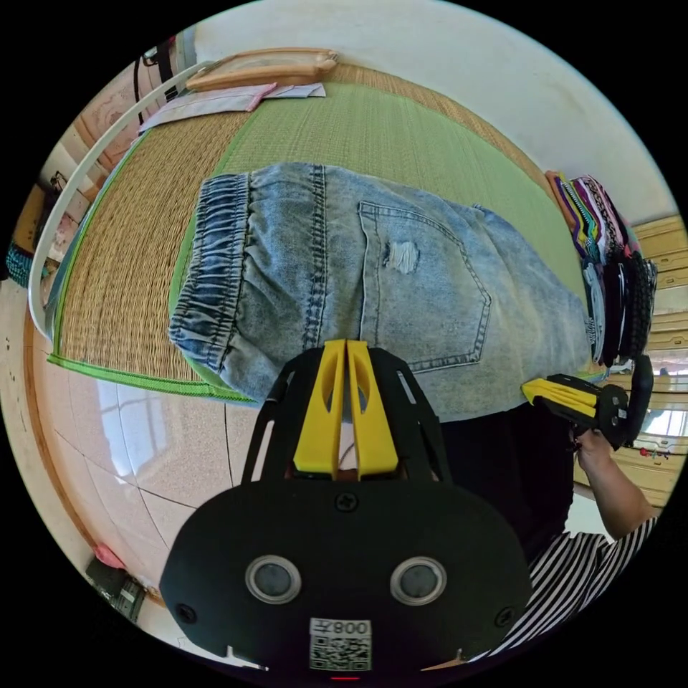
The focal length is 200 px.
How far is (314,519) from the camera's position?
0.141 feet
